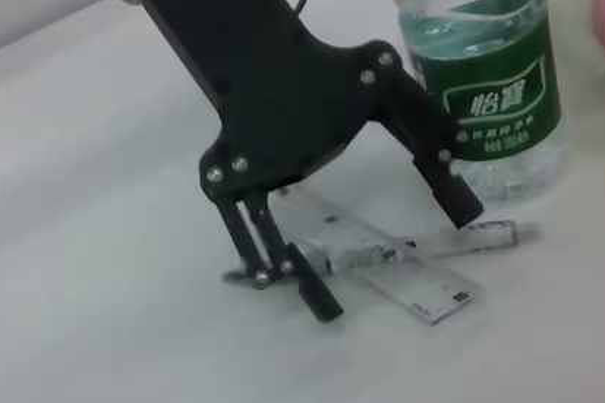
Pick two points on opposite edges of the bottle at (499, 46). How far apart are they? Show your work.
True span ≈ 5.6 cm
Opposite edges: (411, 58), (549, 40)
Apparent span = √((549 - 411)² + (58 - 40)²) = 139 px
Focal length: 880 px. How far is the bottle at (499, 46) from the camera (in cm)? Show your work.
Distance = focal length · true span / apparent span = 880 · 5.6 / 139 = 35.5 cm
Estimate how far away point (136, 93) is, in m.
0.629
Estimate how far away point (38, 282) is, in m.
0.494
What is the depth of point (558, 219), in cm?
39.7
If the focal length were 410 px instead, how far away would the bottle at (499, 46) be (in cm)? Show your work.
Distance = focal length · true span / apparent span = 410 · 5.6 / 139 = 16.5 cm
